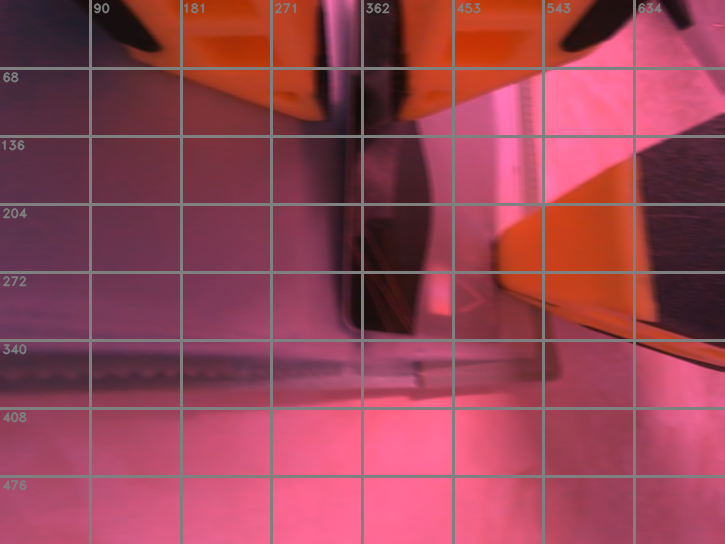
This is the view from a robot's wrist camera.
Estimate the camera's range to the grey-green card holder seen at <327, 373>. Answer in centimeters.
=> About 8.4 cm
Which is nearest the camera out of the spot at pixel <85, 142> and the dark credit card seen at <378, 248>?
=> The spot at pixel <85, 142>
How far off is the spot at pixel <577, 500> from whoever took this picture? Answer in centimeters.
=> About 12.9 cm
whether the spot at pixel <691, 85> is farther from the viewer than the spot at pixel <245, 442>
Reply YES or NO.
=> YES
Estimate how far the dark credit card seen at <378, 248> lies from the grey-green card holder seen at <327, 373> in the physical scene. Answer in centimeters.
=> About 2.9 cm
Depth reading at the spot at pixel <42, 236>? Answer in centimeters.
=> About 5.8 cm
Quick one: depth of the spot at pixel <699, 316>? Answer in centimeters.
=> About 8.4 cm
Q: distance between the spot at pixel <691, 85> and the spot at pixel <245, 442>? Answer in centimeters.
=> About 47.7 cm
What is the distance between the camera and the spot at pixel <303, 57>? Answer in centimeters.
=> About 6.6 cm
